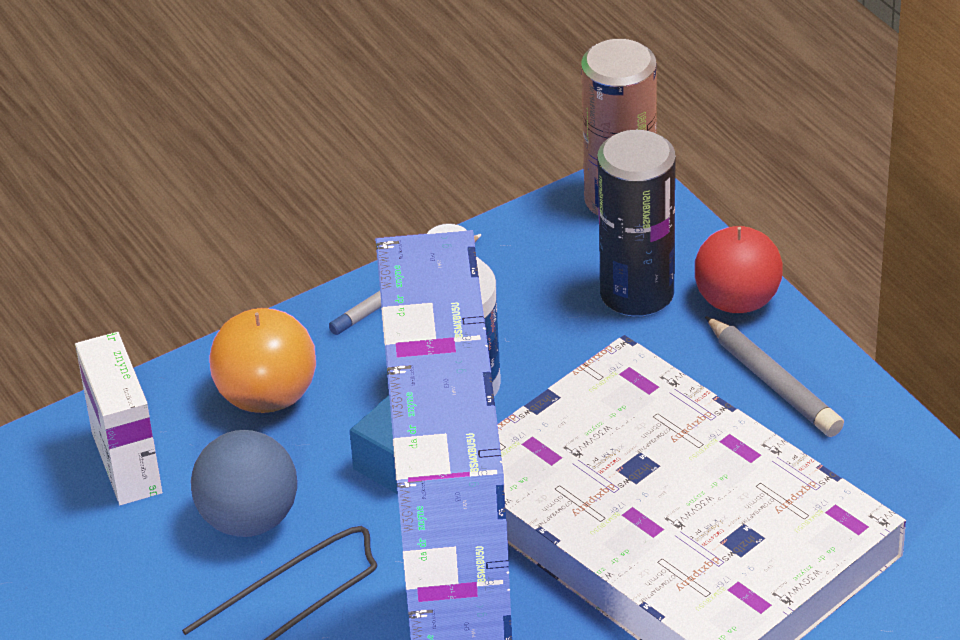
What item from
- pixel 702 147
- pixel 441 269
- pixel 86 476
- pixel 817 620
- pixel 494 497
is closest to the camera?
pixel 494 497

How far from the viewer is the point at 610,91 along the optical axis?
2018 mm

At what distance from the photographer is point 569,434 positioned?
189.7 cm

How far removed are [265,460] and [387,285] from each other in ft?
0.89

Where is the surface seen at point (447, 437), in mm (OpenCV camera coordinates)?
(-17, 63, 1525)

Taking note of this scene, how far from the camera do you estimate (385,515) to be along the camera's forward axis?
6.226ft

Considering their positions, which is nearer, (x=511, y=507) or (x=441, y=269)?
(x=441, y=269)

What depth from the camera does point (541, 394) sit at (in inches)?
75.84

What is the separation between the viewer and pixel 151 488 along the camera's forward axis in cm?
191.4

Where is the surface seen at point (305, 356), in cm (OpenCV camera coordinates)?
(-11.8, 2.5, 194.4)

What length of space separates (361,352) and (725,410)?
27.1 cm

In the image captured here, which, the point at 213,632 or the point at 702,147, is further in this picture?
the point at 702,147

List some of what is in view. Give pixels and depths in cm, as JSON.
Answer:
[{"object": "box", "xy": [119, 418], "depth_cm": 186.3}, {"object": "can", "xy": [636, 222], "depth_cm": 196.3}]

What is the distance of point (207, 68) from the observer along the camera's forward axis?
137.22 inches

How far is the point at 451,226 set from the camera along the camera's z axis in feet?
6.26

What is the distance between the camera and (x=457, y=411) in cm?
154.0

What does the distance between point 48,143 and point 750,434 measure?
1677 mm

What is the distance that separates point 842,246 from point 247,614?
4.900 ft
